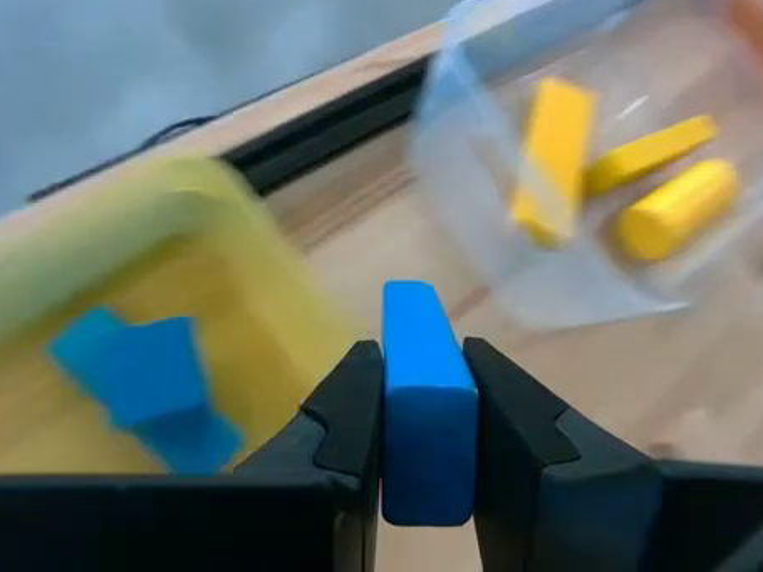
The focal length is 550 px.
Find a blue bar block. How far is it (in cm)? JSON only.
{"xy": [426, 390], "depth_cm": 8.0}
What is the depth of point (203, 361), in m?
0.219
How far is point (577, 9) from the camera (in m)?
0.301
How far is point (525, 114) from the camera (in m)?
0.297
